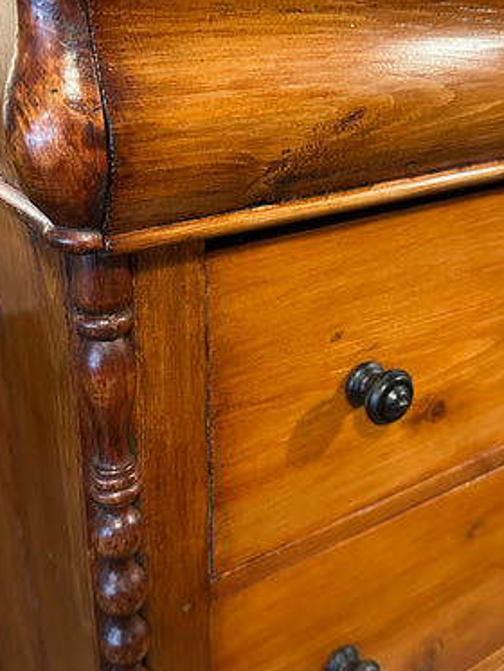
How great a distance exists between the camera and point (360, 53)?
409 mm

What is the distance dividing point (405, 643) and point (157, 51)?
53 cm

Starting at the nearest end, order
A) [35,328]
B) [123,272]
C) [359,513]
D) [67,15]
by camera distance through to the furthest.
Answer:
[67,15], [123,272], [35,328], [359,513]

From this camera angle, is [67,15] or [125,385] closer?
[67,15]

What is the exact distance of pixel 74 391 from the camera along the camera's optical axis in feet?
1.41

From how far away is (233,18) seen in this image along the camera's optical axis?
1.19 feet

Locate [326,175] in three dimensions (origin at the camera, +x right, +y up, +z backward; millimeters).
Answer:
(40, 85, -429)

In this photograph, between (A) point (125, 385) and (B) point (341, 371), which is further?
(B) point (341, 371)

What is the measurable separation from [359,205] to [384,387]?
118 millimetres

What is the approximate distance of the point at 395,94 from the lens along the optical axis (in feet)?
1.40

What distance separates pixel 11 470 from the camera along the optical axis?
23.9 inches

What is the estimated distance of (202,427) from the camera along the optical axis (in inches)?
18.3

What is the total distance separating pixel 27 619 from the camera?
0.67 m

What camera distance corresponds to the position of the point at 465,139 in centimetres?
48

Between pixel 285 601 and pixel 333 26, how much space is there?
383mm

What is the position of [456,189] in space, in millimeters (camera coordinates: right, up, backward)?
(131, 93, -517)

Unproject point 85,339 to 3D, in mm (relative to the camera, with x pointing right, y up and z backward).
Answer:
(-84, -2, -405)

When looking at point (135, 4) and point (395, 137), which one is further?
point (395, 137)

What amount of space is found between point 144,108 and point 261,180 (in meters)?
0.08

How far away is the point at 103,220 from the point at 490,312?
12.9 inches

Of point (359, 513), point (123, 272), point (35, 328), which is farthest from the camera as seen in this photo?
point (359, 513)

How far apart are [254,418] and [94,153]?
209mm

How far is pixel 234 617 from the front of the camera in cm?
55
